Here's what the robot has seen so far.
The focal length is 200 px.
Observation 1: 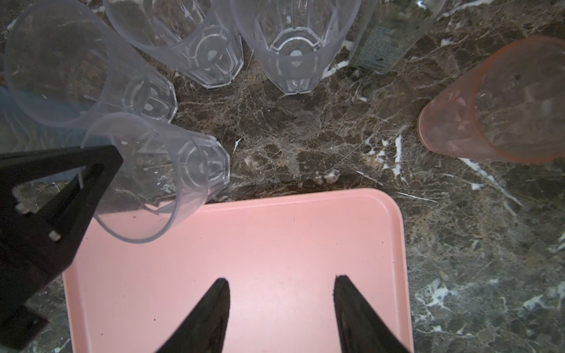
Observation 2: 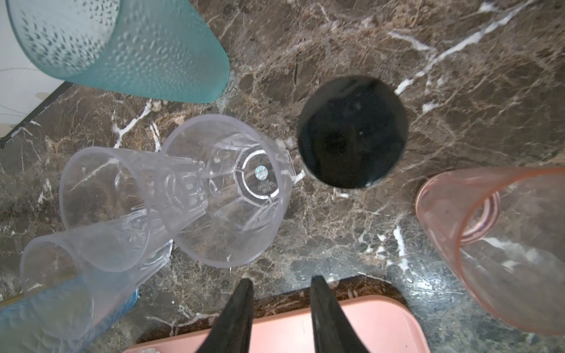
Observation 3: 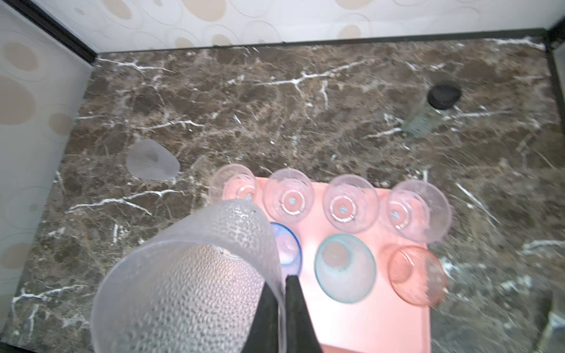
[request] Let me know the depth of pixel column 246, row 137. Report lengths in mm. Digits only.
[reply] 454
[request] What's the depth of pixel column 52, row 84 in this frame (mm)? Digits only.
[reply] 550
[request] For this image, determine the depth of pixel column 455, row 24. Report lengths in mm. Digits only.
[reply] 441
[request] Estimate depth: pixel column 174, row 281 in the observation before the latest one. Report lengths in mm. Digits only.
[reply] 245
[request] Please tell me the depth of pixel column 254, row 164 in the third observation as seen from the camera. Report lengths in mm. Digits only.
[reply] 436
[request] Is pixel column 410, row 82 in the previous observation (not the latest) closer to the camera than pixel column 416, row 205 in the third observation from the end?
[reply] yes
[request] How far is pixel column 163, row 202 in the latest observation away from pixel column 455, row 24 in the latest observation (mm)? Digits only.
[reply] 755
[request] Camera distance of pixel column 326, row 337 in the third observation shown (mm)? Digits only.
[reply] 340
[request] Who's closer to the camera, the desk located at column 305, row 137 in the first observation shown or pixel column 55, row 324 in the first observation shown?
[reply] desk located at column 305, row 137 in the first observation shown
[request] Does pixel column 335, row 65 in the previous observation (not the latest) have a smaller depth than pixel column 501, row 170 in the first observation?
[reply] yes
